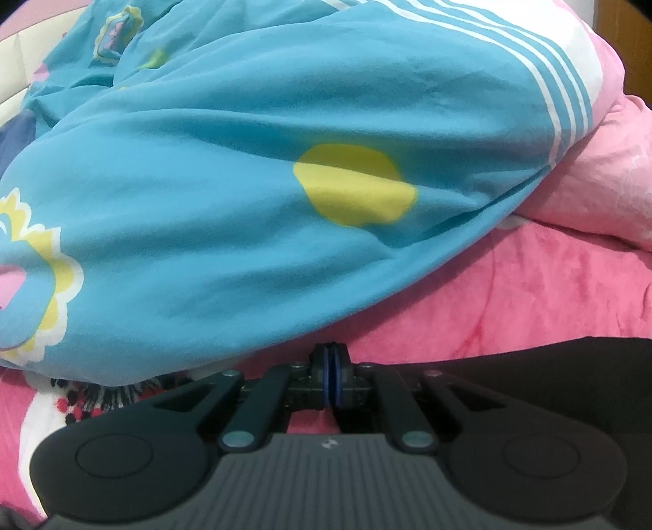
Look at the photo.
Relative to the camera, point x=514, y=327 is deeper than point x=463, y=164 by 3cm.
The depth of point x=339, y=172 is 13cm.
A string stretched from point x=339, y=172 to point x=343, y=439 would measure 11cm.
In camera coordinates, point x=480, y=114 has a depth of 12cm.
